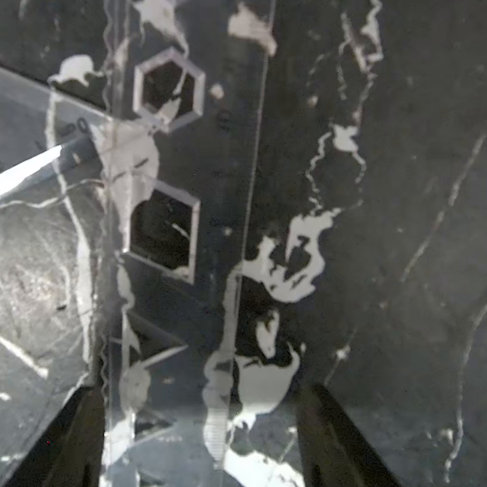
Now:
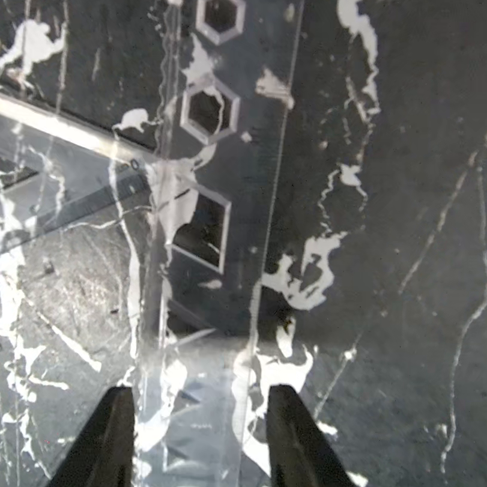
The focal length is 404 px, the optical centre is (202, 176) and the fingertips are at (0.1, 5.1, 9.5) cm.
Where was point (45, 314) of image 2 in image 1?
out of view
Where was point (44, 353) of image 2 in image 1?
out of view
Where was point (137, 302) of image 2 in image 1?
[88, 297]
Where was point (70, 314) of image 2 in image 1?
[8, 312]
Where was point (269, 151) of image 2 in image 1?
[246, 109]
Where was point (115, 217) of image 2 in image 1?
[57, 193]
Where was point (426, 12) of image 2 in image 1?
out of view
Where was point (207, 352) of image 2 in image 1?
[174, 354]
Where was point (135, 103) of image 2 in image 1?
[76, 48]
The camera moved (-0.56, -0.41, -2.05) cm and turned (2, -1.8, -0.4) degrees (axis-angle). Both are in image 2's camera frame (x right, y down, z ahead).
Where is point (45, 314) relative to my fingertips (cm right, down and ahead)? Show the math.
In image 1: out of view, so can't triangulate
Depth by eye ≈ 11.8 cm
Right of the camera ≈ -4.6 cm
Down from the camera ≈ 3.8 cm
From the fingertips = (right, down, depth) - fingertips = (-4.6, 3.8, 11.8) - (0.1, 5.1, 9.5) = (-4.7, -1.3, 2.3) cm
If I closed now, would that point be between the fingertips? no
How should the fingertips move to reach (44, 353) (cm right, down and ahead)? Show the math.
In image 1: out of view, so can't triangulate
Depth by eye ≈ 12.1 cm
Right of the camera ≈ -4.7 cm
Down from the camera ≈ 5.0 cm
From the fingertips = (right, down, depth) - fingertips = (-4.7, 5.0, 12.1) - (0.1, 5.1, 9.5) = (-4.8, -0.1, 2.6) cm
If I closed now, would that point be between the fingertips? no
